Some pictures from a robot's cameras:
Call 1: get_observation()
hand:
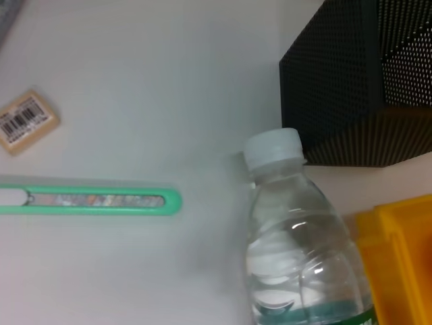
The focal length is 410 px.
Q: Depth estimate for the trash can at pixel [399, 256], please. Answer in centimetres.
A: Relative to the camera, the trash can at pixel [399, 256] sits at a depth of 19 centimeters.
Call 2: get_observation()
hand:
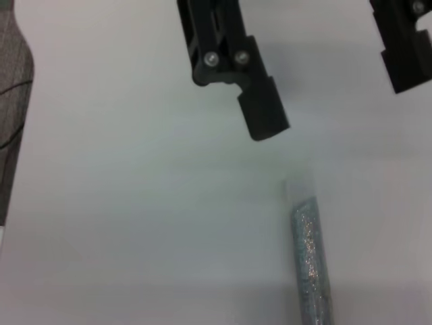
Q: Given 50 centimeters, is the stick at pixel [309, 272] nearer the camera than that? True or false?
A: true
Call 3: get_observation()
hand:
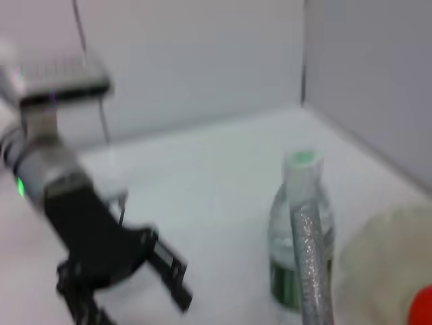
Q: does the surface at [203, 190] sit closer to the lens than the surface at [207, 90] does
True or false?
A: true
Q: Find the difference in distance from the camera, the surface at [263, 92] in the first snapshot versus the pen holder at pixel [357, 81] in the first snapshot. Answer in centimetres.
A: Subtracting the depth of the pen holder at pixel [357, 81] in the first snapshot from that of the surface at [263, 92] in the first snapshot gives 9 centimeters.
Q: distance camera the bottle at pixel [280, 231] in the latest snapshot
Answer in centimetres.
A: The z-distance from the camera to the bottle at pixel [280, 231] in the latest snapshot is 36 centimeters.
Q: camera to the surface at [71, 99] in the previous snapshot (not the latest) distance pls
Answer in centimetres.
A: The distance between the lens and the surface at [71, 99] in the previous snapshot (not the latest) is 25 centimeters.
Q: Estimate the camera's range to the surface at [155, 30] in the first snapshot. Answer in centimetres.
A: Along the camera's viewing axis, the surface at [155, 30] in the first snapshot is 26 centimeters out.
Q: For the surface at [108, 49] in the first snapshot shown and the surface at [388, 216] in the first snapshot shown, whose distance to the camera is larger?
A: Depth comparison of the surface at [108, 49] in the first snapshot shown and the surface at [388, 216] in the first snapshot shown: the farther is the surface at [108, 49] in the first snapshot shown.
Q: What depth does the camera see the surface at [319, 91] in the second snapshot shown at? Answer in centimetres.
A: In camera coordinates, the surface at [319, 91] in the second snapshot shown has a depth of 24 centimeters.
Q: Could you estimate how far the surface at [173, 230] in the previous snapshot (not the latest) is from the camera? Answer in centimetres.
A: The estimated depth of the surface at [173, 230] in the previous snapshot (not the latest) from the camera is 22 centimeters.
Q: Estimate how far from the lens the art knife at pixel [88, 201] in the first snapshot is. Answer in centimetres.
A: The photo places the art knife at pixel [88, 201] in the first snapshot at a depth of 22 centimeters.
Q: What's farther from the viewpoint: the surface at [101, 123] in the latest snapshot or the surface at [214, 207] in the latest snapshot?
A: Of the two, the surface at [101, 123] in the latest snapshot and the surface at [214, 207] in the latest snapshot, the farther is the surface at [101, 123] in the latest snapshot.
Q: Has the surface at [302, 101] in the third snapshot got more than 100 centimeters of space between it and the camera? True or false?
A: false
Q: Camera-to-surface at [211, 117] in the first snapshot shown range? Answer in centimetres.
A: The surface at [211, 117] in the first snapshot shown is at a depth of 25 centimeters.
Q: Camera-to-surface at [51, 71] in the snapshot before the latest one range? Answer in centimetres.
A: The photo places the surface at [51, 71] in the snapshot before the latest one at a depth of 26 centimeters.
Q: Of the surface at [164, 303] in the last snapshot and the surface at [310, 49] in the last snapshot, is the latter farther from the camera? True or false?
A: true
